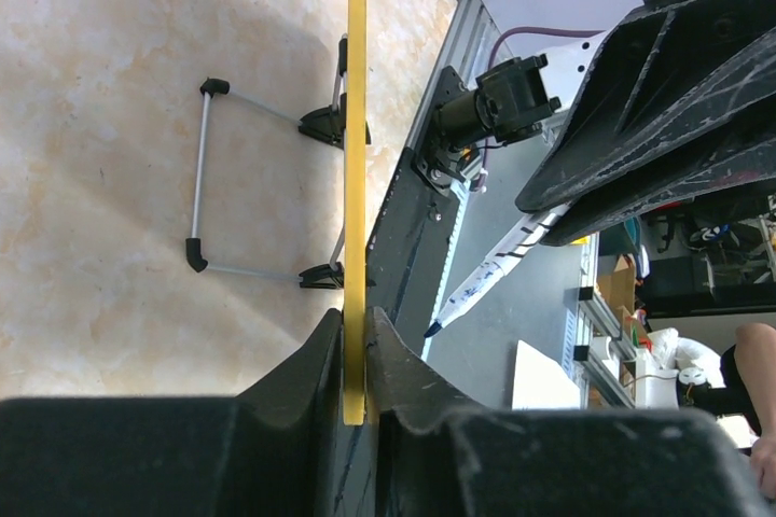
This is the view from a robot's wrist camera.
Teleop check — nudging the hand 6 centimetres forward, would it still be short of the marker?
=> no
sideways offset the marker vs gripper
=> right: 6.4 centimetres
